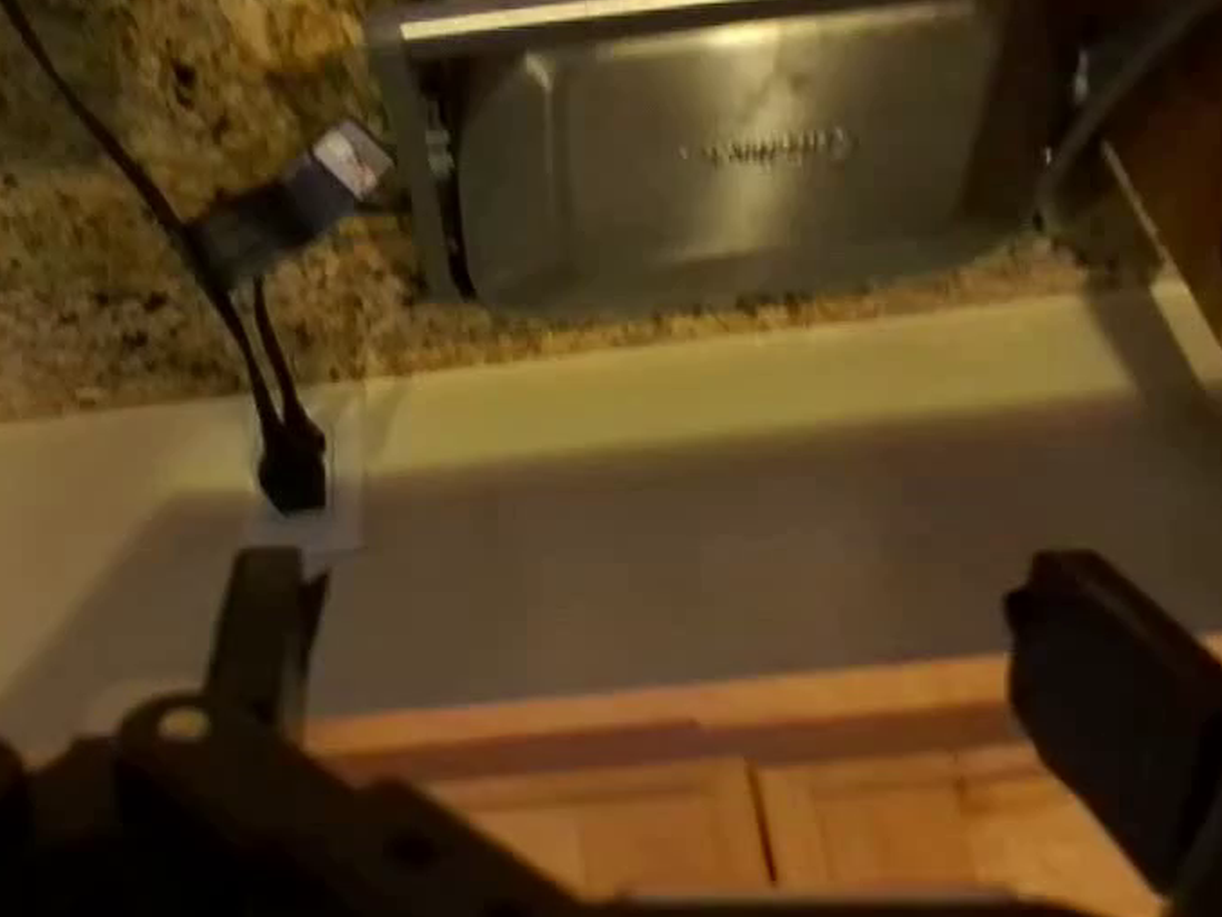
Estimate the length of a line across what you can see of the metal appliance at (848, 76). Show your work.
Actual span ≈ 33.1 cm
Edges: (378, 76), (1136, 76)
Span in the image = 1136 - 378 = 758 px
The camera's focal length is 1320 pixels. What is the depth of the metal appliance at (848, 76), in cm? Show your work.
Depth = focal length · actual span / span in the image = 1320 · 33.1 / 758 = 57.6 cm
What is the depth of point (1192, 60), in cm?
63.0
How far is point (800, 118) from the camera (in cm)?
59.4
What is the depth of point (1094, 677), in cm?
14.2
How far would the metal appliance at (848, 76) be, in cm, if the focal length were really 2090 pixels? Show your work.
Depth = focal length · actual span / span in the image = 2090 · 33.1 / 758 = 91.3 cm
